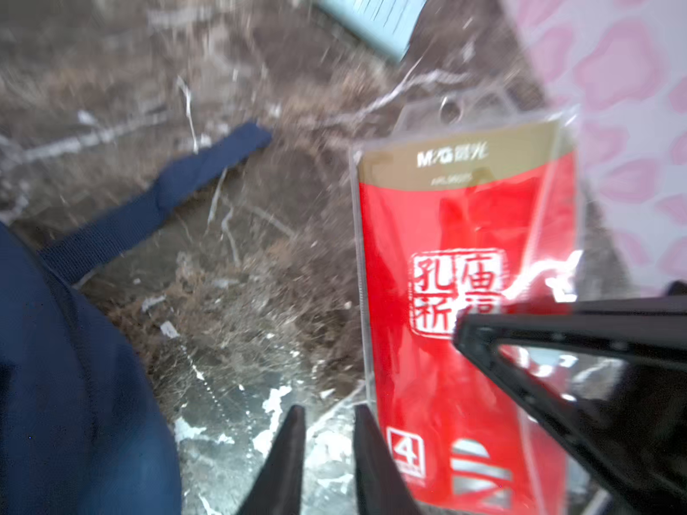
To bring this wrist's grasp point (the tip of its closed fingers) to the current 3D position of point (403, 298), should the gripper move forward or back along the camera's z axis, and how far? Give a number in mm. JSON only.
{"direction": "forward", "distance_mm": 39}

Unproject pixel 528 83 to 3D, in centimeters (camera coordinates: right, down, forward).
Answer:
(23.0, -20.3, 37.2)

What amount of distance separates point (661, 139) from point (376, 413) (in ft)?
1.473

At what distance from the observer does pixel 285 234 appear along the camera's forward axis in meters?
0.211

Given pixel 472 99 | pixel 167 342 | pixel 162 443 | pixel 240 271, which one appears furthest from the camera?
pixel 472 99

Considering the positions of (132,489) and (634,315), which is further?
(132,489)

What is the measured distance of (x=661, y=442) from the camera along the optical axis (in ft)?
0.313

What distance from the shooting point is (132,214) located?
172 mm

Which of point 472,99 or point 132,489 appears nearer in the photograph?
point 132,489

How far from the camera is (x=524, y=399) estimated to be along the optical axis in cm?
11.4

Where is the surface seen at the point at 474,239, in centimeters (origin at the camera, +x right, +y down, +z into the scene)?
(5.5, -0.7, 12.5)

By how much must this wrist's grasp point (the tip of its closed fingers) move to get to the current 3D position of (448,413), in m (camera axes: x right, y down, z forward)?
(0.053, 0.017, 0.040)

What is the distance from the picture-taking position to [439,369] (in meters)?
0.133

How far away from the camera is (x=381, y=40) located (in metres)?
0.270

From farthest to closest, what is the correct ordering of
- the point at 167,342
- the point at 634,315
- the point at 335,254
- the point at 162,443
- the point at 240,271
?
the point at 335,254 > the point at 240,271 > the point at 167,342 > the point at 162,443 > the point at 634,315

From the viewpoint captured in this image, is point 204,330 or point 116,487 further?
point 204,330

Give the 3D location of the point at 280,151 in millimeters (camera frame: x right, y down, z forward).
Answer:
(-49, -77, 221)

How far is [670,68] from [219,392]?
540mm

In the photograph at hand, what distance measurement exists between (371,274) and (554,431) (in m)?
0.087

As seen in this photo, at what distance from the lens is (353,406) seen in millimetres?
209

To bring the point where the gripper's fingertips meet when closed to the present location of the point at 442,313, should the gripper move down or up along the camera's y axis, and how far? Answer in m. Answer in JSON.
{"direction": "up", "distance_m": 0.027}

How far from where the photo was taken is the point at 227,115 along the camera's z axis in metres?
0.209

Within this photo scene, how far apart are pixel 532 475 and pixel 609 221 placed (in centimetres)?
39.4

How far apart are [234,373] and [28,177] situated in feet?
0.527

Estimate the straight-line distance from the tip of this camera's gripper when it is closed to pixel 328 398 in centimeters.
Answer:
11.6

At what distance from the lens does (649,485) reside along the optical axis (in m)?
0.093

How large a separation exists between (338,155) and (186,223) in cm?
12.7
